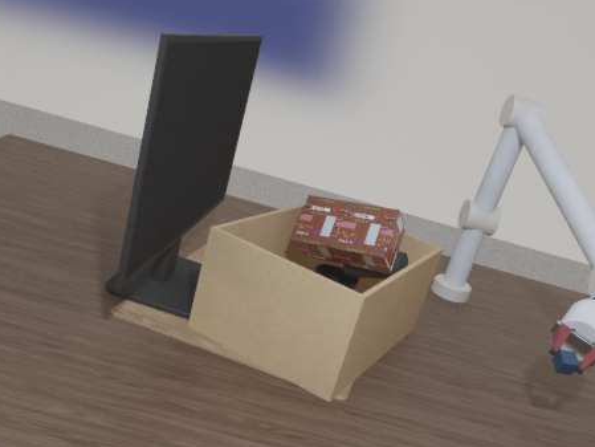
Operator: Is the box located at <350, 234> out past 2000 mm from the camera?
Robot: no
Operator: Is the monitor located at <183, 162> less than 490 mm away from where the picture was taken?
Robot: no
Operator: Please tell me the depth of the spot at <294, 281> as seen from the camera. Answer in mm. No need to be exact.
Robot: roughly 944 mm
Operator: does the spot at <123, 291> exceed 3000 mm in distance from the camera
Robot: no
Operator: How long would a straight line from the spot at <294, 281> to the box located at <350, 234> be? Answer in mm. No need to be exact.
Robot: roughly 226 mm
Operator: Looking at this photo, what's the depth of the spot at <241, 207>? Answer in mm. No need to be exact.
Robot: roughly 1719 mm
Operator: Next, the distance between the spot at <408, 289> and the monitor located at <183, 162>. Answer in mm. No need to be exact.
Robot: roughly 420 mm
